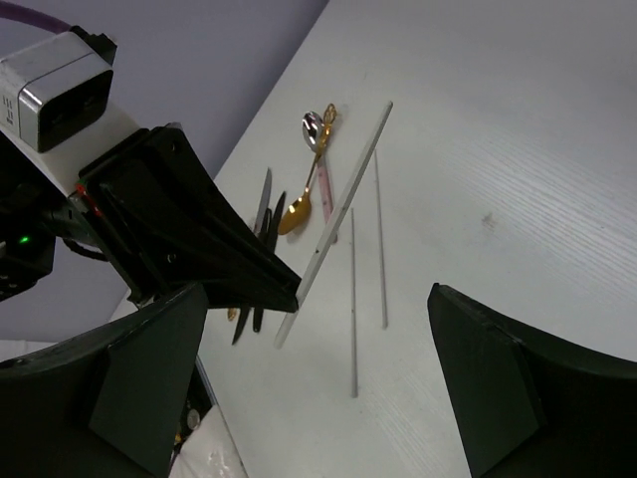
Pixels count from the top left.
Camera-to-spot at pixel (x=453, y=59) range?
18.8 in.
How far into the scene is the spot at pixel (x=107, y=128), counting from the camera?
8.2 in.
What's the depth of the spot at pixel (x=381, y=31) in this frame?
22.5 in.
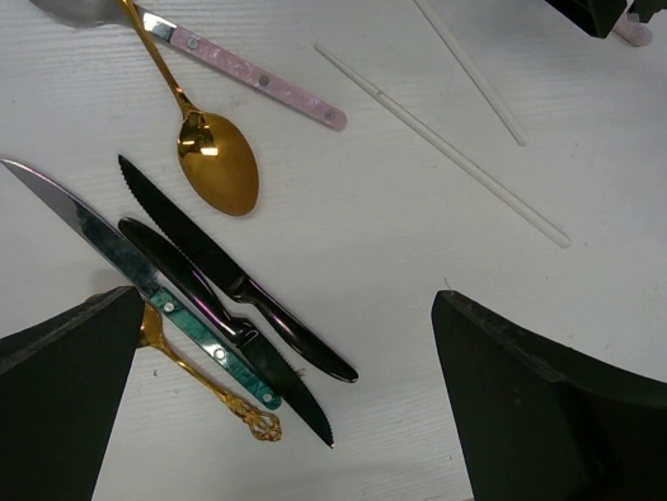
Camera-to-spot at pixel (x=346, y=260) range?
13.4 in.
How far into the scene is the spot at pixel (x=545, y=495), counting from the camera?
3.3 in.
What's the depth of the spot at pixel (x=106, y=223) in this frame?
11.7 in.
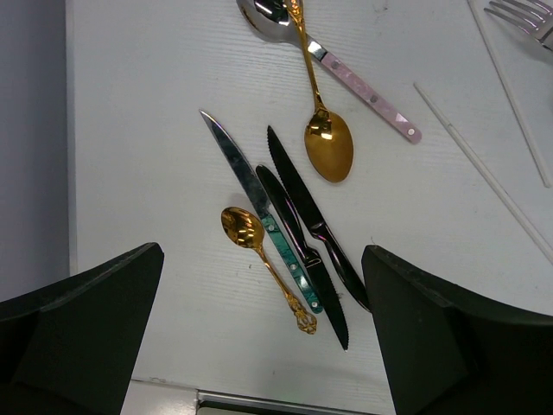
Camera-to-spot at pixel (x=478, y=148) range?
12.3 in.
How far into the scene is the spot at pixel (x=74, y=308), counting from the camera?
3.4 in.
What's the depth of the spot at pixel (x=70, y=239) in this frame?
14.3 in.
